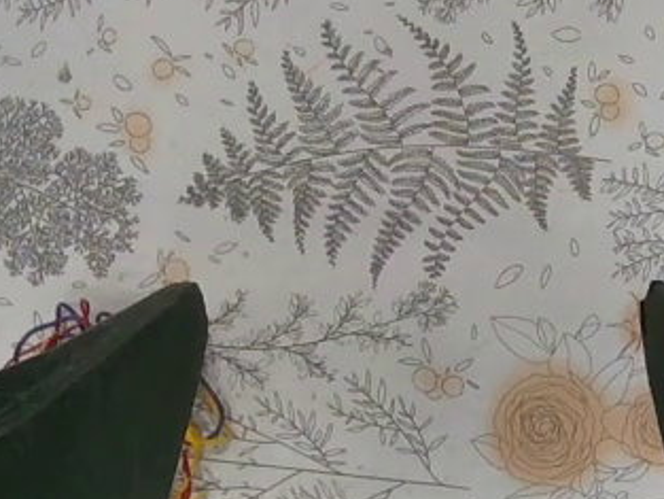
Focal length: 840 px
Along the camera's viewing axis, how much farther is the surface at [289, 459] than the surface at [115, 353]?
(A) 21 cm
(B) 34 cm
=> A
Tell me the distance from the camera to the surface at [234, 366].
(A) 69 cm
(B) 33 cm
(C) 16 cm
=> B
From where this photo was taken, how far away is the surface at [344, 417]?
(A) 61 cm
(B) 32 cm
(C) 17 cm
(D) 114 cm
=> B
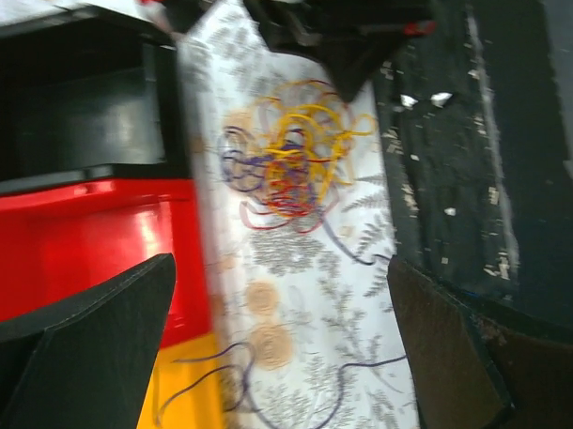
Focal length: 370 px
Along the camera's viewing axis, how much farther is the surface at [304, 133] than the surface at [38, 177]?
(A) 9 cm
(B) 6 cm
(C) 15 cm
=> B
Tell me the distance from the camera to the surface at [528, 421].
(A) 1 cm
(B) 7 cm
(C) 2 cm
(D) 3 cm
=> B
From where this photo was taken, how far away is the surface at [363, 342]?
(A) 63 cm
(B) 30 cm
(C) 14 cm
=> B
